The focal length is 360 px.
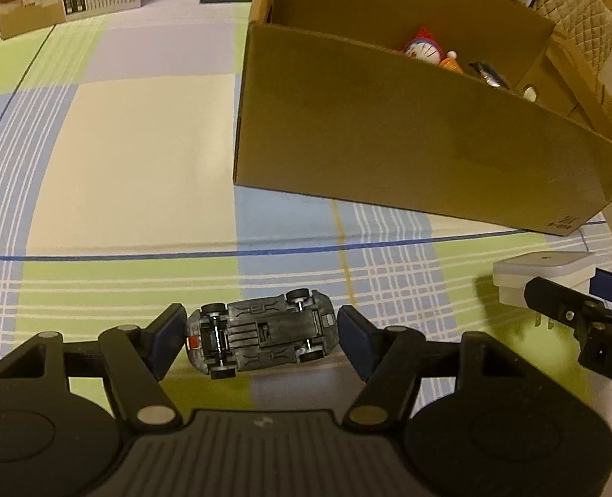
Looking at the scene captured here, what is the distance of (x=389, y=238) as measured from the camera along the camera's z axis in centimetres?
25.7

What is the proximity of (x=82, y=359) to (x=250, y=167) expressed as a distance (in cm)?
16.9

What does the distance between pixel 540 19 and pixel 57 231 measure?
50.9cm

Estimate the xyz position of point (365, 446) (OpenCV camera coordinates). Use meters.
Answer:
(0.011, 0.034, 0.056)

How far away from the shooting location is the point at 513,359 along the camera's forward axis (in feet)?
0.262

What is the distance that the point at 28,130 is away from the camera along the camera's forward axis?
223 mm

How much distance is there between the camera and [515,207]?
10.27 inches

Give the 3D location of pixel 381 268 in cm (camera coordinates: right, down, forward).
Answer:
(5.2, 1.4, 24.5)

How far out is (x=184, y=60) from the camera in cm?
29.2

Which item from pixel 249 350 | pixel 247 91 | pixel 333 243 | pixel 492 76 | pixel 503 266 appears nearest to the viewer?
pixel 249 350

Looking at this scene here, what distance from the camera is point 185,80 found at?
0.919ft

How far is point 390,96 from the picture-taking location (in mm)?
168

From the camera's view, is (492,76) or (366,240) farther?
(492,76)

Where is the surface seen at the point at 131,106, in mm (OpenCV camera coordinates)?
(-141, -116, 256)

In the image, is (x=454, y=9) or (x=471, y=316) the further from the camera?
(x=454, y=9)

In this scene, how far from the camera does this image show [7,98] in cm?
22.9

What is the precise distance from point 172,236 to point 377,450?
197mm

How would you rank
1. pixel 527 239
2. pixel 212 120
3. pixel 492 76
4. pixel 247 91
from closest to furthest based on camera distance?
1. pixel 247 91
2. pixel 212 120
3. pixel 527 239
4. pixel 492 76

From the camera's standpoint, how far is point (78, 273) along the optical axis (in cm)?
19.4

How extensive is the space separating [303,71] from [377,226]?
0.134 metres

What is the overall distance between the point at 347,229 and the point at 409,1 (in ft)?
0.826

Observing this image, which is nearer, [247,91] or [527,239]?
[247,91]

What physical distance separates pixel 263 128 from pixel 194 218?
7.9 cm
